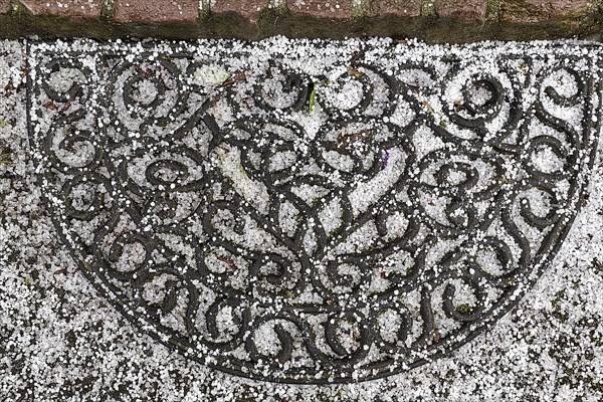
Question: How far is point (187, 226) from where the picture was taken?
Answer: 107.8 cm

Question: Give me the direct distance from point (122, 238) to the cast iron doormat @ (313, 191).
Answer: 25.3 cm

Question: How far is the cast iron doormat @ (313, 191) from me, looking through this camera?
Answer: 108.9 cm

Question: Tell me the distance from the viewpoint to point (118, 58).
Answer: 107.2 cm

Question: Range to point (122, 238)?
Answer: 107.4 cm

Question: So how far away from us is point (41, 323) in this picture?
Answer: 110.5 cm

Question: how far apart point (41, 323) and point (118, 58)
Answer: 36.2 cm

